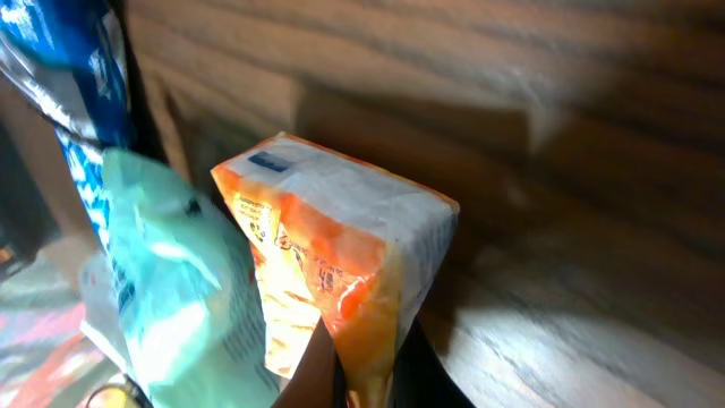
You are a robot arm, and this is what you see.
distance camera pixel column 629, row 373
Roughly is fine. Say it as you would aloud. Seven centimetres
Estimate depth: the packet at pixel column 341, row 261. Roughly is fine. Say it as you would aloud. Seven centimetres
